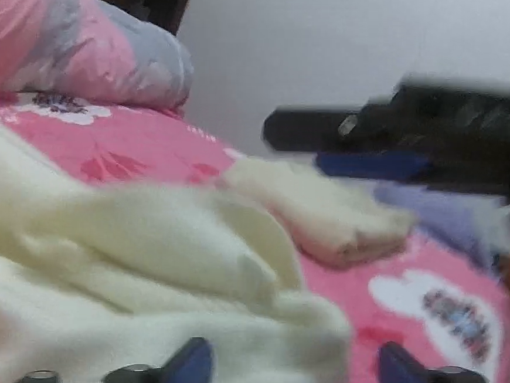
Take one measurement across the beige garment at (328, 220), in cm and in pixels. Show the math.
Actual size ~ 27.8 cm
Edge pixels: (224, 173), (396, 251)
Apparent size = sqrt((396 - 224)**2 + (251 - 173)**2) = 189 px
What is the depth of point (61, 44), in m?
0.726
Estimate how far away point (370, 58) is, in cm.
146.2
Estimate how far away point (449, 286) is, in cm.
62.4
